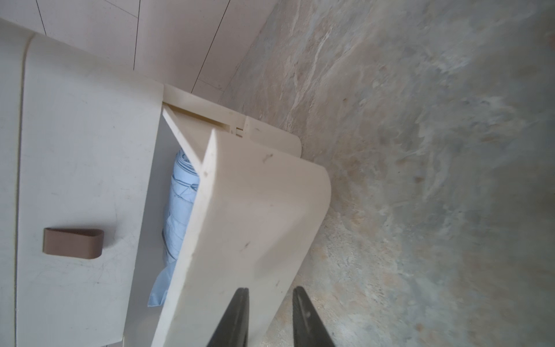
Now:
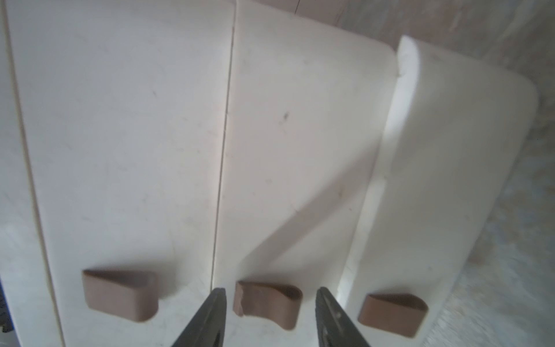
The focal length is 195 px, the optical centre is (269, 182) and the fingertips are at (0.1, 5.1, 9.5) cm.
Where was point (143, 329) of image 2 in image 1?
[85, 270]
